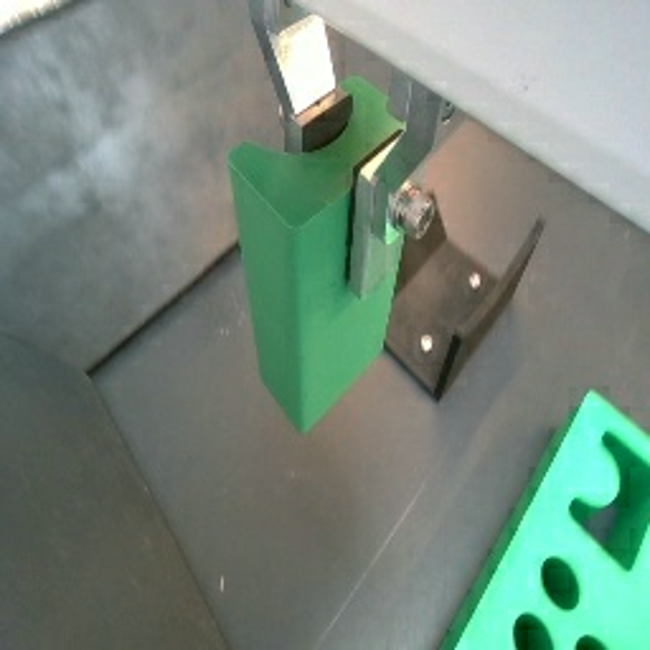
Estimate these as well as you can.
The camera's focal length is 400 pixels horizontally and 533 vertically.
Estimate the real-world distance between the spot at (239, 577) and the spot at (49, 24). I need it in centimeters. Digits only.
36.5
I'd like the distance from the camera to the spot at (239, 577). I need it in centimeters. Digits only.
27.7
Let me check the distance from the spot at (290, 95) to the spot at (323, 288). I need it in centimeters. Digits only.
5.0
Where along the depth axis is the spot at (290, 95), counting from the camera (centimeters)? Digits only.
12.7
Which is at a greater distance from the camera, the spot at (323, 288) or the spot at (234, 229)?
spot at (234, 229)
Give the 3D distance separating the spot at (290, 283) and the spot at (234, 229). I need it in centimeters. Digits only.
28.6
How far away does the spot at (49, 24) sit from the point where this was shot (centimeters)? Digits only.
32.7
